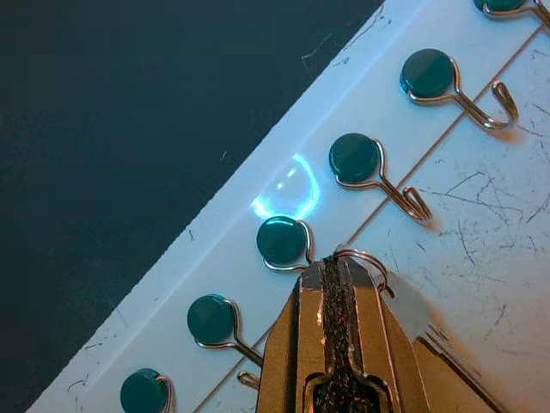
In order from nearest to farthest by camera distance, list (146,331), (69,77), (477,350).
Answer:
(477,350) → (146,331) → (69,77)

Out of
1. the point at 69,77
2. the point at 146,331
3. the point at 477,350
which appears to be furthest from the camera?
the point at 69,77

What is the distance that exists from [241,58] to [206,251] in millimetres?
88

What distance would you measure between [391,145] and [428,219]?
0.106 ft

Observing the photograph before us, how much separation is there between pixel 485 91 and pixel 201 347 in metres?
0.152

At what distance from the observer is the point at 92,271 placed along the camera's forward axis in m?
0.161

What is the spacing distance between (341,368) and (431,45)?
0.423 ft

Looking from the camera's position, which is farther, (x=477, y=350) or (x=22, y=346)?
(x=22, y=346)

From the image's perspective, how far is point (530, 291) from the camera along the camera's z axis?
0.126 m

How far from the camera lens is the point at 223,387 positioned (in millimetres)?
144

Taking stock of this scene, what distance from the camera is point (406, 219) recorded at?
0.137 metres

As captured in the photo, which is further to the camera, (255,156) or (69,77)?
(69,77)

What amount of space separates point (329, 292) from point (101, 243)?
0.396 ft

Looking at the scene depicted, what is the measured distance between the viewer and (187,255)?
153mm

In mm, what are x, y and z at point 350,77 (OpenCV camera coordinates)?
(31, -54, 148)

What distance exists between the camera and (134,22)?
0.559 ft

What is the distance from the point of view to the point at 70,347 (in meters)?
0.160

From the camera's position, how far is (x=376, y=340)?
0.073 m

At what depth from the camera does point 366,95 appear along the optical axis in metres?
0.144

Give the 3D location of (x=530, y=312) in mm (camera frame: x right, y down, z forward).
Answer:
(91, 39, 126)

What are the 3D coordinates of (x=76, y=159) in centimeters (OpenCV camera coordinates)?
(-9.8, -2.2, 16.9)

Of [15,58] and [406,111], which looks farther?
[15,58]
